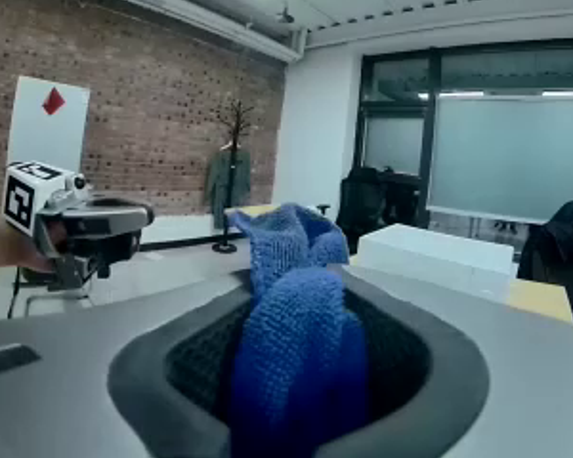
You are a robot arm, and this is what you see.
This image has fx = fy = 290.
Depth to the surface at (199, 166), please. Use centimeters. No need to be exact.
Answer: 336
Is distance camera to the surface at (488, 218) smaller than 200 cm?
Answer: No
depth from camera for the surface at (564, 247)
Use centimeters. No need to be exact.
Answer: 113
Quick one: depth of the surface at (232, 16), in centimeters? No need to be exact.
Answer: 302
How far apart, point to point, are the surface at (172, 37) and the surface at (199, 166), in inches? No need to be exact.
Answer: 61
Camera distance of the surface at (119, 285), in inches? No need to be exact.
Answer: 95
